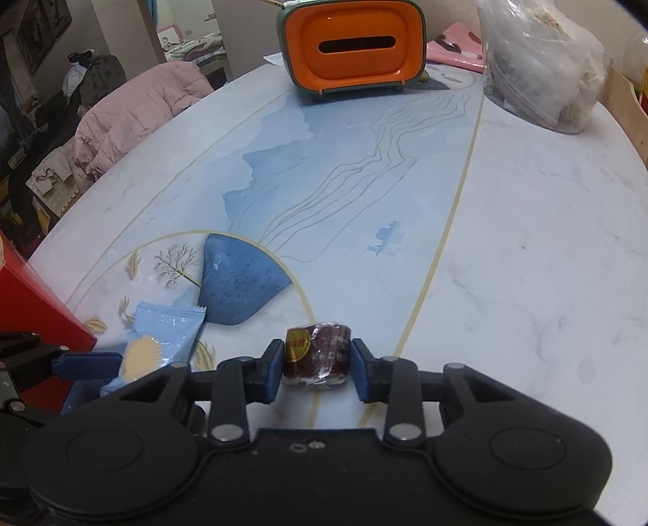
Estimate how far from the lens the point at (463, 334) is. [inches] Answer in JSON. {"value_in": 6.6}
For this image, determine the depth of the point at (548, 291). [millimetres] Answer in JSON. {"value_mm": 171}
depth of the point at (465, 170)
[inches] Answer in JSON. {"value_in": 9.9}
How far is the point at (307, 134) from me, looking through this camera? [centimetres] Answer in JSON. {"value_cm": 32.0}
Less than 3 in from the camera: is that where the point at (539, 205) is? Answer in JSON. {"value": false}
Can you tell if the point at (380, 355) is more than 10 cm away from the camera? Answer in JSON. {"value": true}
